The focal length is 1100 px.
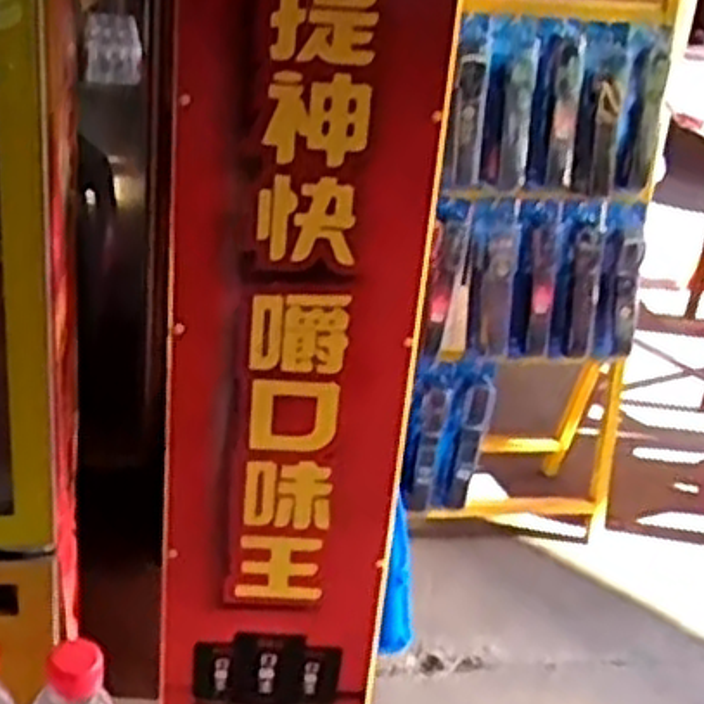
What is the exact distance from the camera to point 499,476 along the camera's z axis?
107.47 inches

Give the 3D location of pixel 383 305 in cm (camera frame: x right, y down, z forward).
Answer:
(3.8, -5.7, 133.6)

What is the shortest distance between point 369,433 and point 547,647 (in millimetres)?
1006

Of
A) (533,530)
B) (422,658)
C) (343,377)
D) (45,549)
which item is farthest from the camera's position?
(533,530)

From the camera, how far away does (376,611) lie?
5.364 feet

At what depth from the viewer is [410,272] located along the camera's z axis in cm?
130.3

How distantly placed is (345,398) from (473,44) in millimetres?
1347

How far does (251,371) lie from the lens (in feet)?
4.543

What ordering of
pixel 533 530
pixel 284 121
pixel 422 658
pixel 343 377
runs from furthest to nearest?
pixel 533 530
pixel 422 658
pixel 343 377
pixel 284 121

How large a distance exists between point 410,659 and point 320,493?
0.746 metres

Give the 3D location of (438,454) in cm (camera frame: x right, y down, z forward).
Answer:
(18.7, 22.1, 240.4)

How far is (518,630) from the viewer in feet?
7.407

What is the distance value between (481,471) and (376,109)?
5.125ft

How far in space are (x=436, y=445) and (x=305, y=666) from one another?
2.727 feet

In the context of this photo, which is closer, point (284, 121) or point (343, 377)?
point (284, 121)

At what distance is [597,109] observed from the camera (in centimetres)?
275.0

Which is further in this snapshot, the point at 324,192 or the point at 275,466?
the point at 275,466

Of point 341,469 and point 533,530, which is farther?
point 533,530

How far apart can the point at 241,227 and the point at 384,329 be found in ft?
0.717

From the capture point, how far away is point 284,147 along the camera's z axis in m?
1.261

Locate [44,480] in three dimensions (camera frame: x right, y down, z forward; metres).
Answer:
(-0.428, 0.178, 1.517)

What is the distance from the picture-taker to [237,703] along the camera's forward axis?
1662 millimetres

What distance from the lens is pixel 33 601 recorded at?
1.579m
